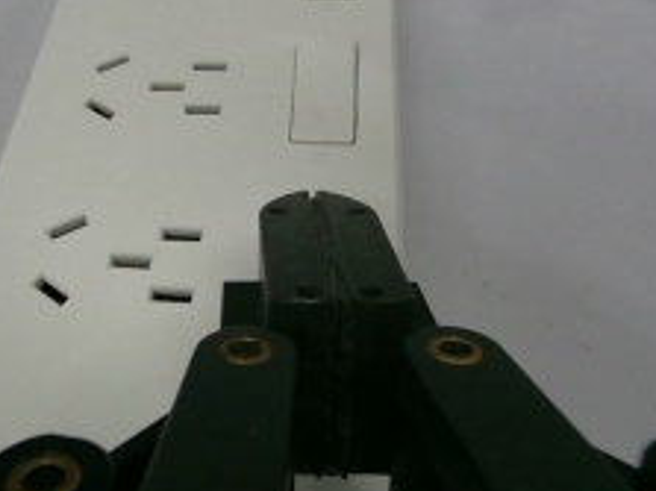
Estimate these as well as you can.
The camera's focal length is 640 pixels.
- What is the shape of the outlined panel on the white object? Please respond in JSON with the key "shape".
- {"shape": "rectangular"}
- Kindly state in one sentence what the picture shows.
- The picture shows a closed black robotic gripper positioned above a white power strip on a light grey surface.
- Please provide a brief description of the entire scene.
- A dark gripper with its jaws closed extends into the view from the bottom of the image. Beneath and beyond it lies a white power strip with two groups of socket slots and a rectangular outlined panel. The strip rests on a plain, pale grey surface.
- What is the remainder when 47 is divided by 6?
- The remainder is 5.
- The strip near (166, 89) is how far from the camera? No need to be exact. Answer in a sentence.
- The strip near (166, 89) is at a depth of 14 cm.
